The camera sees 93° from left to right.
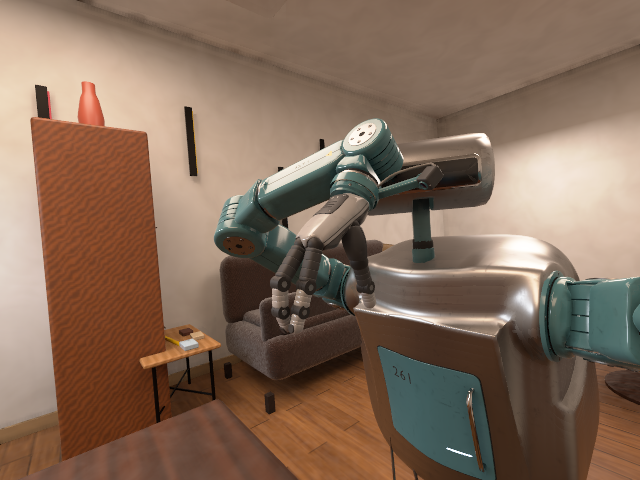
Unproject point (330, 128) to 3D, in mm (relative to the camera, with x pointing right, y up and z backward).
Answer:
(129, 1372, -3737)

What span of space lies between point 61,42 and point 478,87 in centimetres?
453.7

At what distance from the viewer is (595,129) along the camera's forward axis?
371.2 cm

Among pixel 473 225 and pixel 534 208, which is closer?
pixel 534 208

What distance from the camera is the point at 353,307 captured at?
658mm

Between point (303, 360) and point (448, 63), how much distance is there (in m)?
3.55

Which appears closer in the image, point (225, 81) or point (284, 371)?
point (284, 371)

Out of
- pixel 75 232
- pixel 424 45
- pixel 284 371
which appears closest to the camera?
pixel 75 232

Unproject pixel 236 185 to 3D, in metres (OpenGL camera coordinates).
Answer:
(-0.811, 0.529, -2.949)

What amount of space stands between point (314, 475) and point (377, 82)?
13.006ft

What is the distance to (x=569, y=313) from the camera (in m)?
0.37

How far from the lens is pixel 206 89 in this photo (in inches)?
110.09

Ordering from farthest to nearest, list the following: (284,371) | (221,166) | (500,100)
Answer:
1. (500,100)
2. (221,166)
3. (284,371)

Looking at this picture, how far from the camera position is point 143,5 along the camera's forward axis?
2316 mm

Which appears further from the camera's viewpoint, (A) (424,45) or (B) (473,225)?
(B) (473,225)

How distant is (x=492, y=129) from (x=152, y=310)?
5.02m

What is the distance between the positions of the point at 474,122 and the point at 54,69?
5109 mm

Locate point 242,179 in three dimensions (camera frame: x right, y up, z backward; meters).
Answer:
(-0.763, 0.596, -2.990)

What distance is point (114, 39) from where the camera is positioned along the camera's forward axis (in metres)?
2.36

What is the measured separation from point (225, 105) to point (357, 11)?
1418 millimetres

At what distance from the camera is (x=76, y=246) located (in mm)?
1700

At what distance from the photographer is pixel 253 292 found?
103.28 inches

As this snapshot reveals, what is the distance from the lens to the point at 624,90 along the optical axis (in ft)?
11.47
